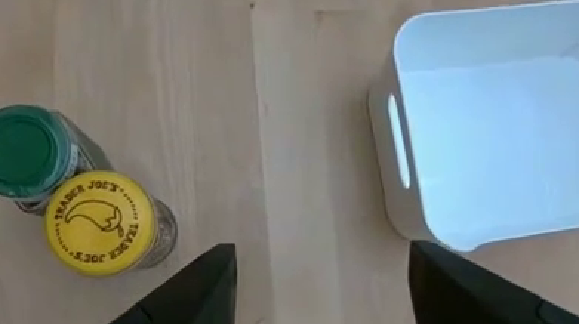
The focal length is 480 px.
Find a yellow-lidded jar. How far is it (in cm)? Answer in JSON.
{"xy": [107, 224], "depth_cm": 21.8}
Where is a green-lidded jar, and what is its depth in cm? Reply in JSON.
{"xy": [21, 153], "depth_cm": 22.0}
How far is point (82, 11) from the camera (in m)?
0.343
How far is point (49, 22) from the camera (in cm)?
33.9
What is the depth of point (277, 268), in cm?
32.8
